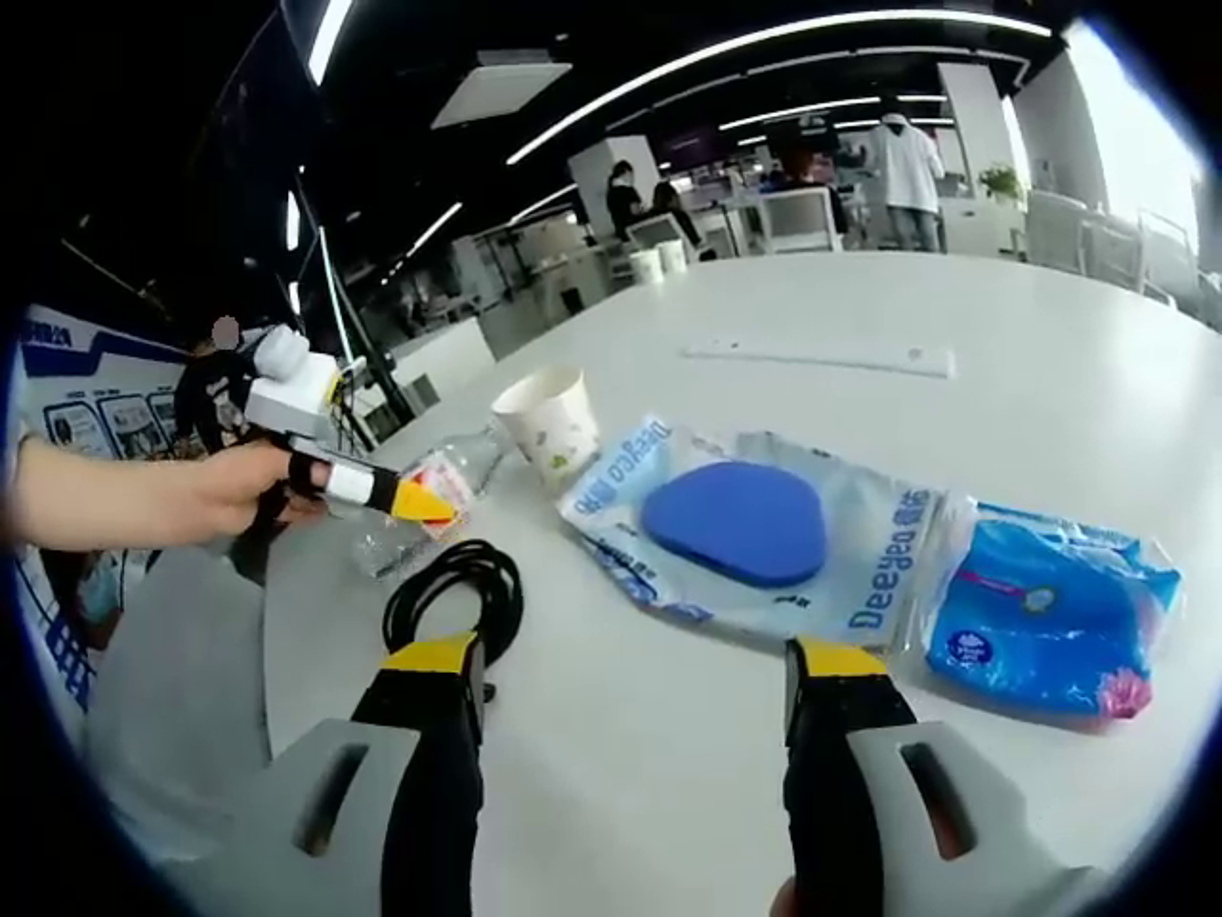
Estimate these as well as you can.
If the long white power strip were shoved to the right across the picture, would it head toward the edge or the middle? the edge
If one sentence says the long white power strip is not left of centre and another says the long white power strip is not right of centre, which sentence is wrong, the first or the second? the second
